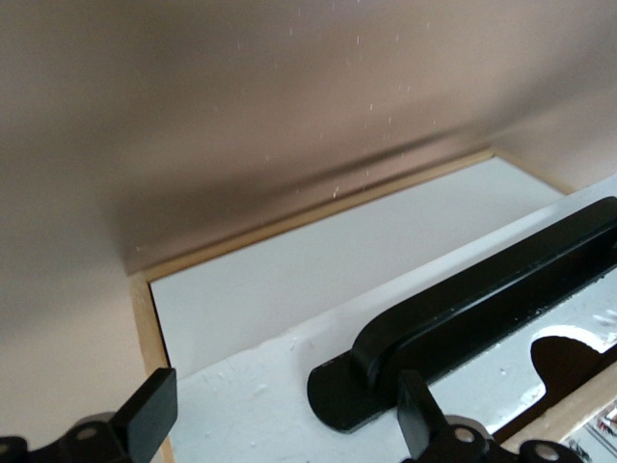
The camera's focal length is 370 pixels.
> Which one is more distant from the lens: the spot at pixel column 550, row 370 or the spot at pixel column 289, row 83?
the spot at pixel column 289, row 83
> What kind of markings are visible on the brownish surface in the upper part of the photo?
Small, light flecks
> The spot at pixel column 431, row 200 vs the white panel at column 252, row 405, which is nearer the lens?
the white panel at column 252, row 405
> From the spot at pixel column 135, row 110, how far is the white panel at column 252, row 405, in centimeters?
16.3cm
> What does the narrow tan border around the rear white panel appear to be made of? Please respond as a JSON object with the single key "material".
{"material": "wood"}
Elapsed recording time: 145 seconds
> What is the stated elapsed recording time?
145 seconds
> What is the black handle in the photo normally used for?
Gripping and pulling
